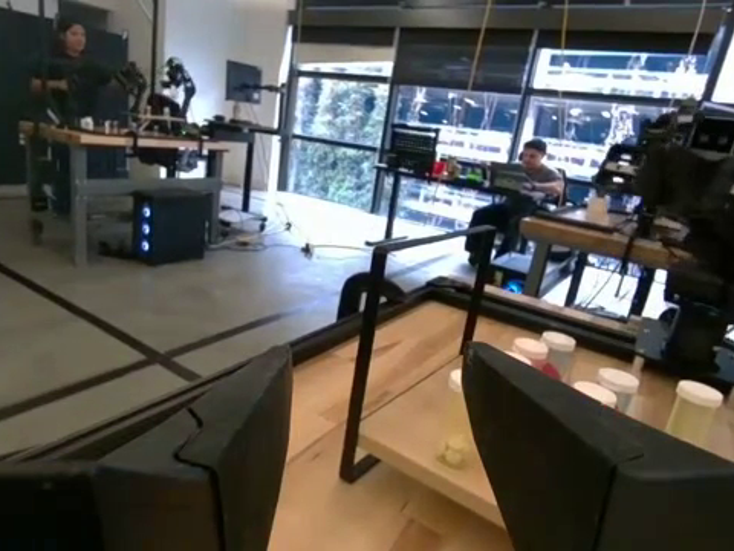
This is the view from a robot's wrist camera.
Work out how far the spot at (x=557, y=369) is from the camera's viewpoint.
41.8 cm from the camera.

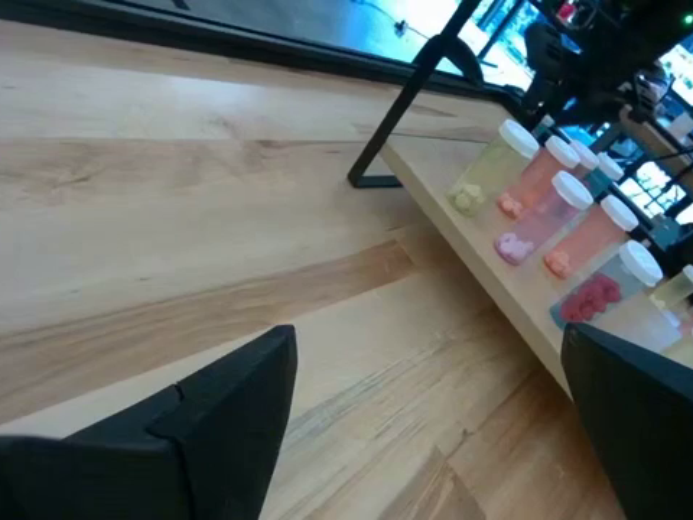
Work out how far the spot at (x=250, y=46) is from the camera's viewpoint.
37.5 cm from the camera.

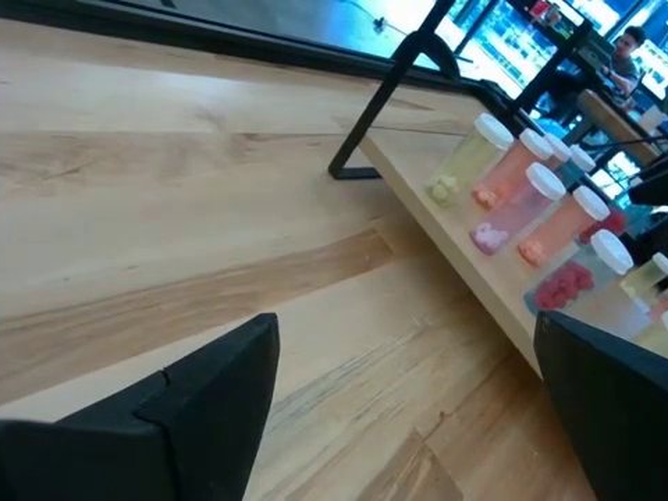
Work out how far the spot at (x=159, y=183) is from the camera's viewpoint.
24.9 cm from the camera.

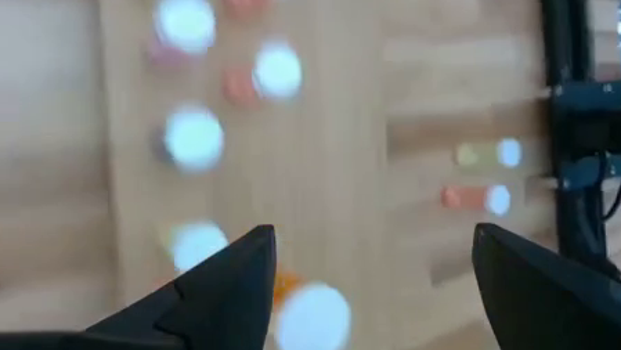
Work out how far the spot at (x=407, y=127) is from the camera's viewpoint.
41.2 cm from the camera.

